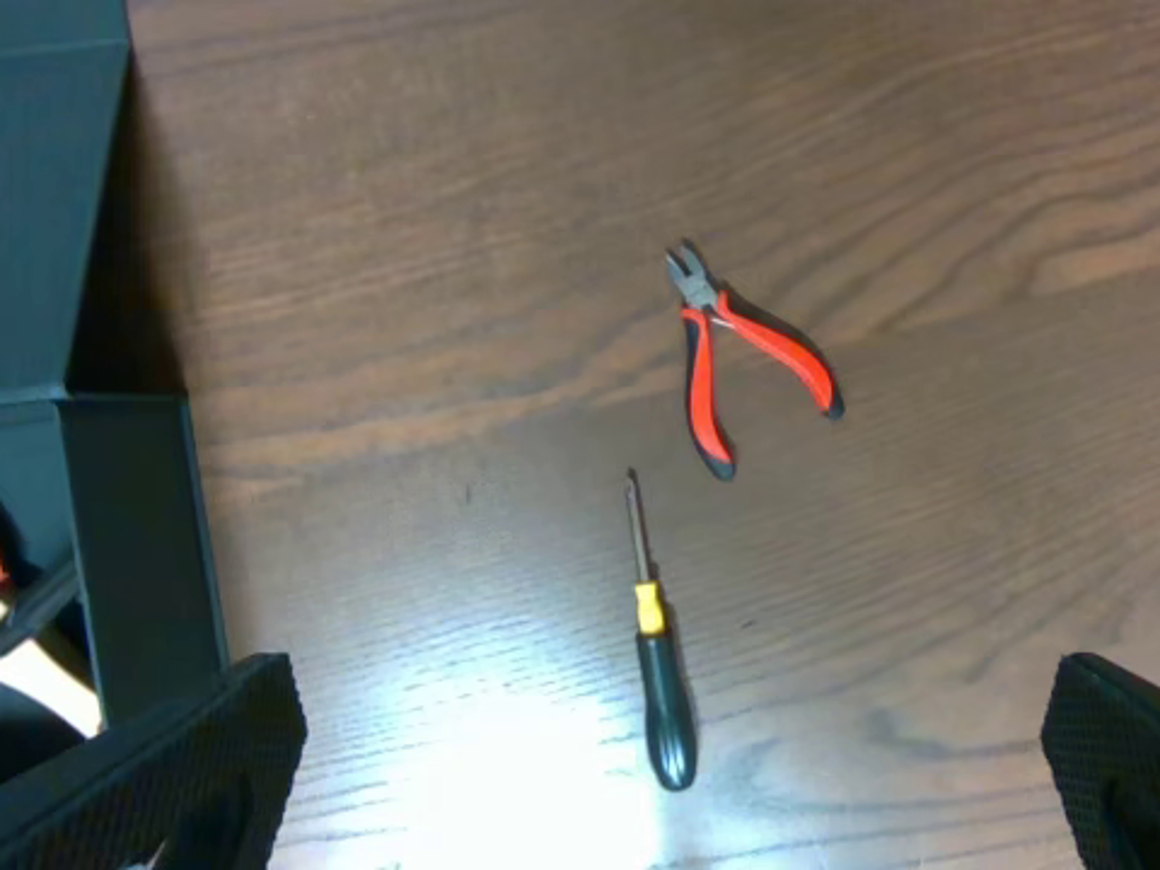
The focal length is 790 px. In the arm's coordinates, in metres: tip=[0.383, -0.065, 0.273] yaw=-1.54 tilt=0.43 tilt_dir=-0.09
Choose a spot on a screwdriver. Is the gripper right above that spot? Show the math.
Screwdriver: at (670, 721)
Going straight down, the gripper lands at: (637, 504)
Gap right in the image ~ 0.016 m
Gap up in the image ~ -0.102 m
Image right, in the arm's axes = (cos(yaw), sin(yaw)) = (cos(-1.54), sin(-1.54)) = (0.031, -1.000)
Image up, in the arm's axes = (-sin(yaw), cos(yaw)) = (1.000, 0.031)
Move = gap right * image right + gap up * image up = 0.016 * (0.031, -1.000) + (-0.102) * (1.000, 0.031) = (-0.102, -0.019) m
New position = tip + move = (0.383, -0.065) + (-0.102, -0.019) = (0.281, -0.084) m
Length of the move = sqrt((-0.102)**2 + (-0.019)**2) = 0.104 m
Lined up (within 0.02 m)? 0.104 >= 0.02, so no
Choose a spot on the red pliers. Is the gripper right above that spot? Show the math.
Red pliers: at (709, 303)
Going straight down, the gripper lands at: (637, 504)
Gap right in the image ~ 0.033 m
Gap up in the image ~ 0.094 m
Image right, in the arm's axes = (cos(yaw), sin(yaw)) = (cos(-1.54), sin(-1.54)) = (0.031, -1.000)
Image up, in the arm's axes = (-sin(yaw), cos(yaw)) = (1.000, 0.031)
Move = gap right * image right + gap up * image up = 0.033 * (0.031, -1.000) + 0.094 * (1.000, 0.031) = (0.095, -0.030) m
New position = tip + move = (0.383, -0.065) + (0.095, -0.030) = (0.478, -0.095) m
Length of the move = sqrt(0.095**2 + (-0.030)**2) = 0.100 m
Lined up (within 0.02 m)? 0.100 >= 0.02, so no
